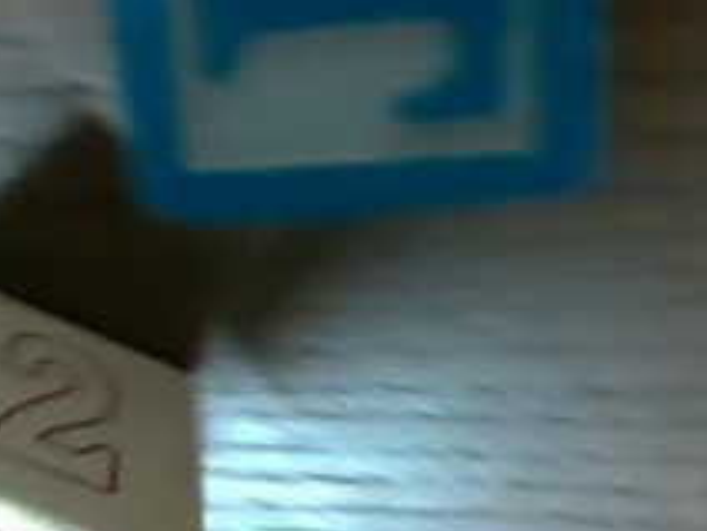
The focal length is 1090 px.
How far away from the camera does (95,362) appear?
110 mm

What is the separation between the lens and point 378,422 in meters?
0.12

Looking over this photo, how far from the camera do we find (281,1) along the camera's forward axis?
0.07 metres

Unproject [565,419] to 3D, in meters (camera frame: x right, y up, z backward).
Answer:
(0.021, -0.016, -0.116)

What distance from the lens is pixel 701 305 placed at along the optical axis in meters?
0.11

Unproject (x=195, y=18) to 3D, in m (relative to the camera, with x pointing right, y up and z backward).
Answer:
(-0.011, 0.016, -0.071)

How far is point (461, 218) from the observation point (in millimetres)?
108

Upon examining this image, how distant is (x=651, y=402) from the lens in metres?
0.12

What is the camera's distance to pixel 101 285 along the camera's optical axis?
0.11 meters

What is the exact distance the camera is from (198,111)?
74 millimetres

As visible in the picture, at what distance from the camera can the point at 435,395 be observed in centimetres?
11.5

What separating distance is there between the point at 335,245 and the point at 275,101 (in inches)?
1.45

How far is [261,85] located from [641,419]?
0.06m

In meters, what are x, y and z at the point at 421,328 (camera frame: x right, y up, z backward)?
(0.006, -0.006, -0.112)

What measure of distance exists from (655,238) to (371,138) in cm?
4.3
